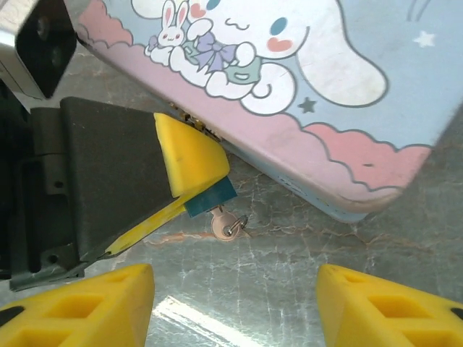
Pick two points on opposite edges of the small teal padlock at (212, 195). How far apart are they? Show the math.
True size: about 2.4 cm
Endpoints: (187, 210), (232, 185)
Size in the image = sqrt((232 - 187)^2 + (210 - 185)^2) = 51 px
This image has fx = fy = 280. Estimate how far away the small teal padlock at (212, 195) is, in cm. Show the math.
Distance from the camera = focal length * true size / size in the image = 280 * 2.4 / 51 = 13.2 cm
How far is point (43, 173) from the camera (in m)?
0.099
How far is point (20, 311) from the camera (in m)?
0.063
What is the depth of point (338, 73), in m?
0.094
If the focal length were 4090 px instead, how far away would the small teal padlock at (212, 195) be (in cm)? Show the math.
Distance from the camera = focal length * true size / size in the image = 4090 * 2.4 / 51 = 192.5 cm
